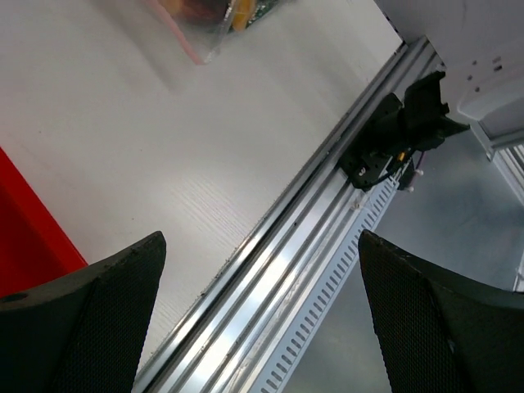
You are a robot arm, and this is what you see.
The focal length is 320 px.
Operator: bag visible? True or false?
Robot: True.
